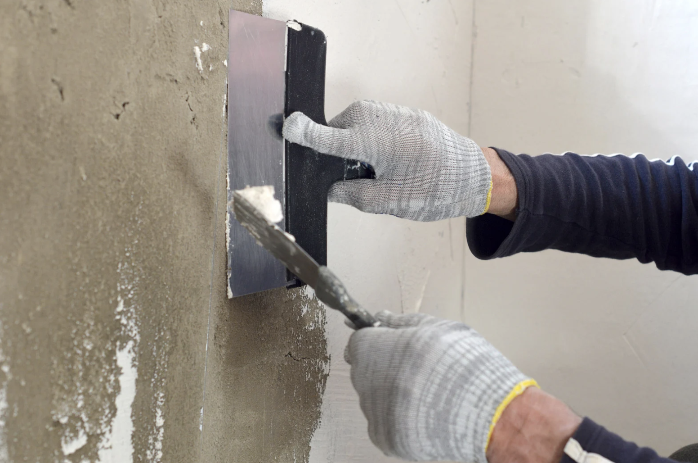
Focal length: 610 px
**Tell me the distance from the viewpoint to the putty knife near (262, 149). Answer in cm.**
About 54.1 cm.

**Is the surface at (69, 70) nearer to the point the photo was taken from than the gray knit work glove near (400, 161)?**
yes

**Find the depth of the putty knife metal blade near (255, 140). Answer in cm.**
Looks like 53.5 cm.

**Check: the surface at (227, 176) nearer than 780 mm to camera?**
yes

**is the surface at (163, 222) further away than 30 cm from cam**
yes

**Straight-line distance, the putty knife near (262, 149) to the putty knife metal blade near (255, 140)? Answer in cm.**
roughly 1.1 cm

